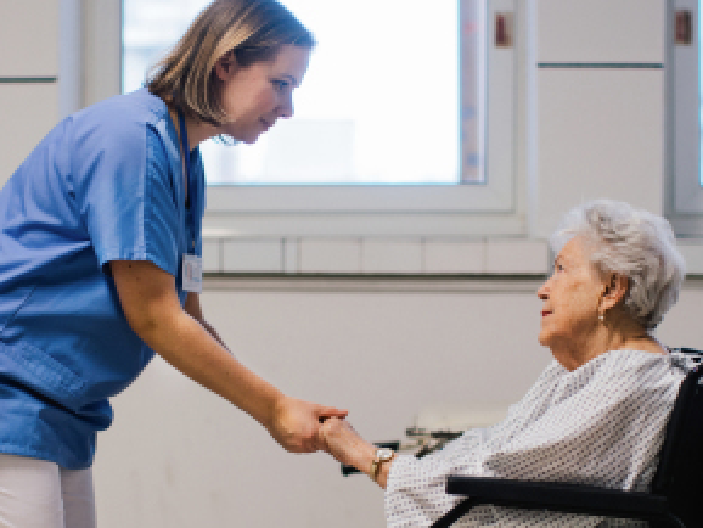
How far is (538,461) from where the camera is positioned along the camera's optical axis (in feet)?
4.75

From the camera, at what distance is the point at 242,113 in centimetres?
163

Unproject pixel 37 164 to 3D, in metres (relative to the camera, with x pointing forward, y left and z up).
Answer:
(1.56, 0.46, 0.15)

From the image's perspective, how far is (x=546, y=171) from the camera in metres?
2.56

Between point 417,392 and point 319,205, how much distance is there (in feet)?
1.85

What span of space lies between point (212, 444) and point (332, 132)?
88cm

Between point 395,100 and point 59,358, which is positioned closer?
point 59,358

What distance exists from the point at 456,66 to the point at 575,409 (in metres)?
1.53

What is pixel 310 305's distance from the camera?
2574 mm

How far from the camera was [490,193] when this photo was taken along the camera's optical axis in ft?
9.06

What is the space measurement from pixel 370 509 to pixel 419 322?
0.48 metres

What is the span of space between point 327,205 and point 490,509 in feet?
4.64

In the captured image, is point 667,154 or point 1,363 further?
point 667,154

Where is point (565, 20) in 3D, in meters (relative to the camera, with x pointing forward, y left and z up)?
(2.58, -0.52, 0.59)

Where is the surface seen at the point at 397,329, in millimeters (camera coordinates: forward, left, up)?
(2570, -113, -162)

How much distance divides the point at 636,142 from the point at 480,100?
1.47 feet

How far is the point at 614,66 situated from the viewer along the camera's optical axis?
2.57 metres

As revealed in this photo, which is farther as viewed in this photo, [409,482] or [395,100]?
[395,100]

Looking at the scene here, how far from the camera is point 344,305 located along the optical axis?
8.45 feet

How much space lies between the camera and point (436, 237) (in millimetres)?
2625

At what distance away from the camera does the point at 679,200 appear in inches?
107
